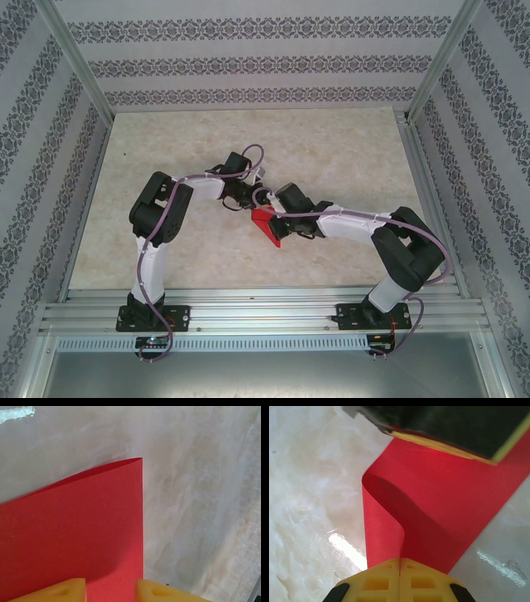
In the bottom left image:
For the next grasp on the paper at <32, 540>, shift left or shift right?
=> Relative to the gripper, the paper at <32, 540> is on the left.
